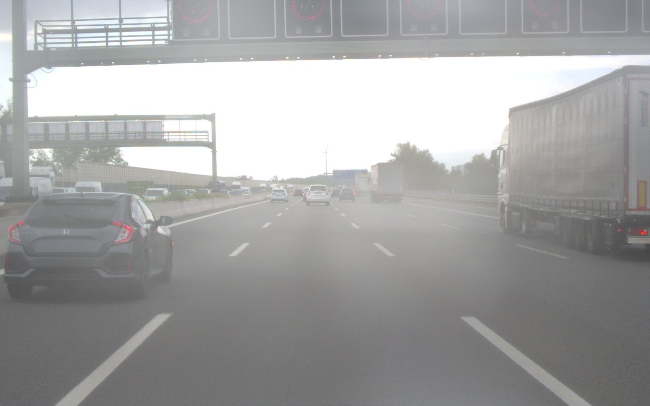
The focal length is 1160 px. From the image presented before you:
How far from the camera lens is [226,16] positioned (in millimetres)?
35928

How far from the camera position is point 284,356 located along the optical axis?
1040 cm

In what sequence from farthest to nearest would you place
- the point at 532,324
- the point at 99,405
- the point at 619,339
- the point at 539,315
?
the point at 539,315 → the point at 532,324 → the point at 619,339 → the point at 99,405

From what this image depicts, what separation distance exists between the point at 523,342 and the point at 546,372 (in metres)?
1.82

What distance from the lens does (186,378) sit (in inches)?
361

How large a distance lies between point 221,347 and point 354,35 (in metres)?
25.9

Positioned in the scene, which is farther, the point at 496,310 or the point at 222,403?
the point at 496,310

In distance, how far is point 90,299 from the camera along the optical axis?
1311 cm

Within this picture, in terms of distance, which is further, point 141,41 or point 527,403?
point 141,41

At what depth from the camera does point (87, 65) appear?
3752cm

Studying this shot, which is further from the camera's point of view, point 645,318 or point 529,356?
point 645,318

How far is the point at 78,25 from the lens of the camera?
1473 inches

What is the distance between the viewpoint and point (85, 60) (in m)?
36.0

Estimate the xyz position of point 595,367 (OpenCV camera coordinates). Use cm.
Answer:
(234, 144, 998)

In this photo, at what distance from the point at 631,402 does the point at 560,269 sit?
13844mm

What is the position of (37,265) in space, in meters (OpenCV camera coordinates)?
(-3.20, 0.74, 13.03)

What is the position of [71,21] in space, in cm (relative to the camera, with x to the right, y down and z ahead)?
(-789, -553, 3647)

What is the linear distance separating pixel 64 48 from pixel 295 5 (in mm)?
7760

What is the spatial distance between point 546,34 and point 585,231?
382 inches

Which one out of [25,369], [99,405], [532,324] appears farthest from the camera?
[532,324]

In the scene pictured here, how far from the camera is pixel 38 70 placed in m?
36.0

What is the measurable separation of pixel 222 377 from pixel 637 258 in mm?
17855

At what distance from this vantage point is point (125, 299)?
13.1m
